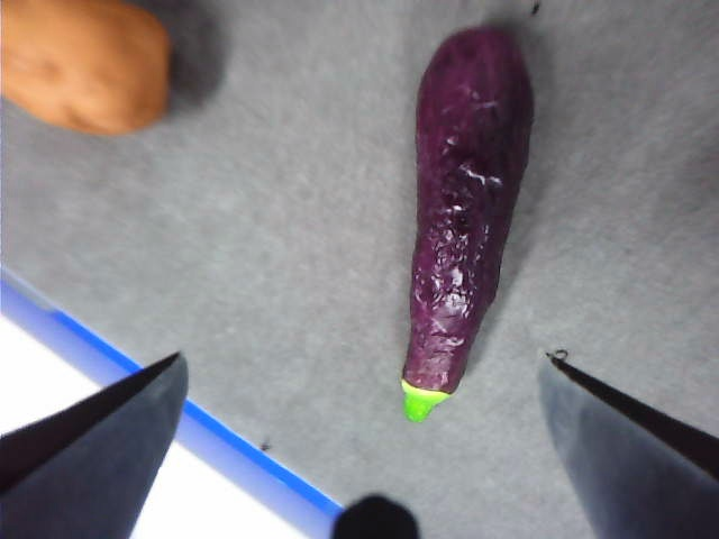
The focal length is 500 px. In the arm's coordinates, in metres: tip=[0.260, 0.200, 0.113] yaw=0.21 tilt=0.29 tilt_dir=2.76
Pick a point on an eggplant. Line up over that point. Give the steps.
Eggplant: pixel (475, 101)
Going straight down, the gripper lands at: (412, 294)
Error right in the picture ~ 0.021 m
Error up in the picture ~ 0.073 m
Picture right, in the arm's axes = (cos(yaw), sin(yaw)) = (cos(0.21), sin(0.21)) = (0.978, 0.208)
Picture up, in the arm's axes = (-sin(yaw), cos(yaw)) = (-0.208, 0.978)
Move = error right * picture right + error up * picture up = 0.021 * (0.978, 0.208) + 0.073 * (-0.208, 0.978) = (0.005, 0.076) m
New position = tip + move = (0.260, 0.200) + (0.005, 0.076) = (0.265, 0.276) m
Distance to move = sqrt(0.005**2 + 0.076**2) = 0.076 m
Lined up to begin with (within 0.02 m)? 0.076 >= 0.02, so no
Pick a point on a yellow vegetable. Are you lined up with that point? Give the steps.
Yellow vegetable: pixel (85, 62)
Going straight down, the gripper lands at: (412, 294)
Error right in the picture ~ -0.129 m
Error up in the picture ~ 0.088 m
Picture right, in the arm's axes = (cos(yaw), sin(yaw)) = (cos(0.21), sin(0.21)) = (0.978, 0.208)
Picture up, in the arm's axes = (-sin(yaw), cos(yaw)) = (-0.208, 0.978)
Move = error right * picture right + error up * picture up = -0.129 * (0.978, 0.208) + 0.088 * (-0.208, 0.978) = (-0.144, 0.059) m
New position = tip + move = (0.260, 0.200) + (-0.144, 0.059) = (0.116, 0.259) m
Distance to move = sqrt((-0.144)**2 + 0.059**2) = 0.156 m
Lined up (within 0.02 m)? 0.156 >= 0.02, so no
